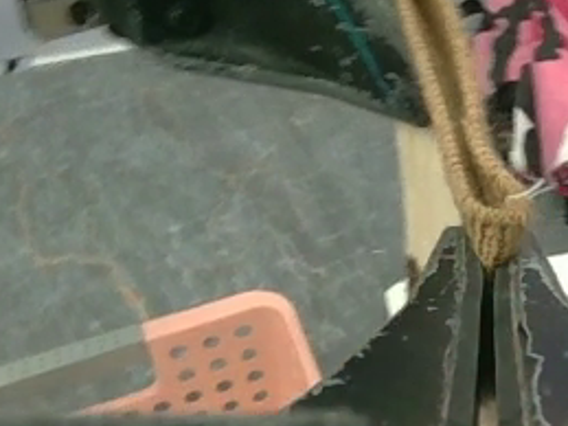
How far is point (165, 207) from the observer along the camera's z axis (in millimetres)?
631

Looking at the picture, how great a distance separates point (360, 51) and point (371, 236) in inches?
15.89

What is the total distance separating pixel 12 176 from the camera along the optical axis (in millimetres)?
673

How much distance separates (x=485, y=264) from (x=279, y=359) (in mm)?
345

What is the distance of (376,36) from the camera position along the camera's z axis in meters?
0.18

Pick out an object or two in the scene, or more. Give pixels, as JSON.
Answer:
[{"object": "ribbed band", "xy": [455, 113]}]

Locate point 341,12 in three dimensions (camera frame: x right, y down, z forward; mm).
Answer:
(11, -39, 186)

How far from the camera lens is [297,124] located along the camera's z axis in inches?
26.44

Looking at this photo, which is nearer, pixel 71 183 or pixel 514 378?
pixel 514 378

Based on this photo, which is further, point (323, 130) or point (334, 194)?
point (323, 130)

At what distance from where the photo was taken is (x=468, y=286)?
0.11 metres

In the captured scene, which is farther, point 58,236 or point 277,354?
point 58,236

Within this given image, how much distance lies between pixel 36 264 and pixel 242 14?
423 millimetres

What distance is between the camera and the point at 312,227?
0.60 metres

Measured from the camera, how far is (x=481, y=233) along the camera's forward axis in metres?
0.13

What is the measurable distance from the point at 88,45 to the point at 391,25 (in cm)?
64.1

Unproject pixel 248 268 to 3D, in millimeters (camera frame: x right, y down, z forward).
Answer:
(-18, 32, 581)

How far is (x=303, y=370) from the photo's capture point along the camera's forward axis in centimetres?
42.8
